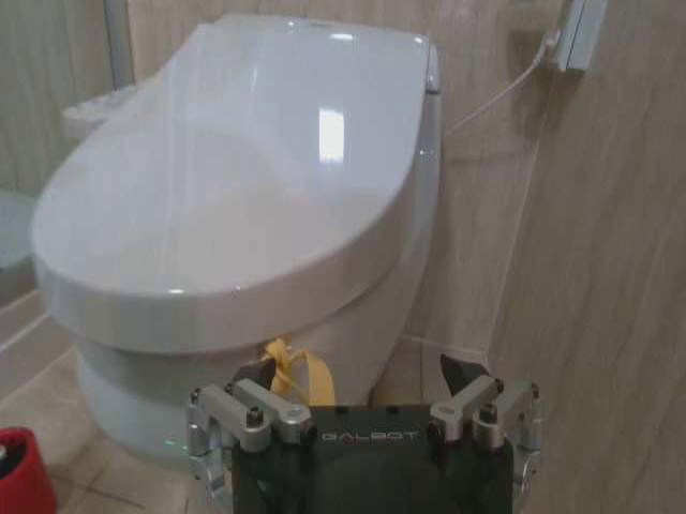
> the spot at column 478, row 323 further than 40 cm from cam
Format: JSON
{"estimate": true}
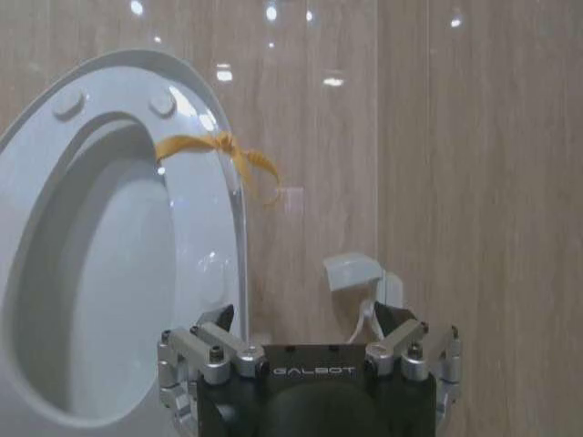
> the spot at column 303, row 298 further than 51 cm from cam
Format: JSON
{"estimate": true}
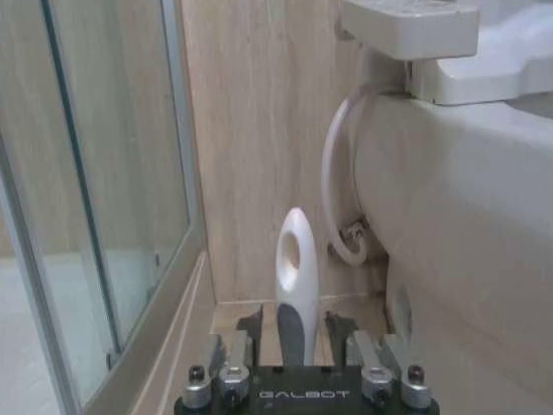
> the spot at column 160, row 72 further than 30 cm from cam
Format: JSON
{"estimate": true}
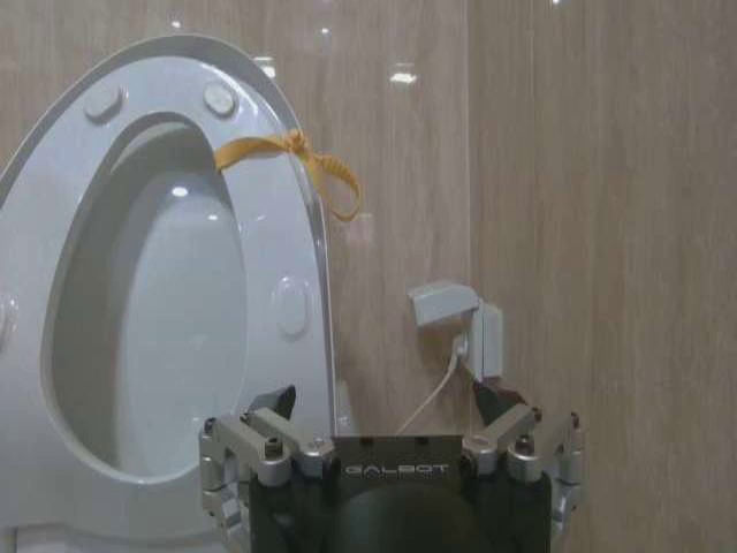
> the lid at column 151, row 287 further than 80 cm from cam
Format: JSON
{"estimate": false}
